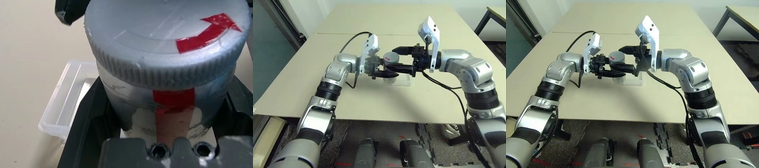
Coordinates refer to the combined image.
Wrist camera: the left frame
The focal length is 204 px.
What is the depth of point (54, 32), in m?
0.344
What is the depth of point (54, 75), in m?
0.287
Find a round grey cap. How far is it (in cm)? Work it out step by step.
Pixel: (166, 26)
Opposite edges: (85, 28), (248, 28)
Apparent size = 248 − 85 = 163 px
Real size ≈ 5.2 cm
Distance from the camera = focal length × real size / apparent size = 204 × 5.2 / 163 = 6.5 cm
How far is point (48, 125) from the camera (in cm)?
21.4
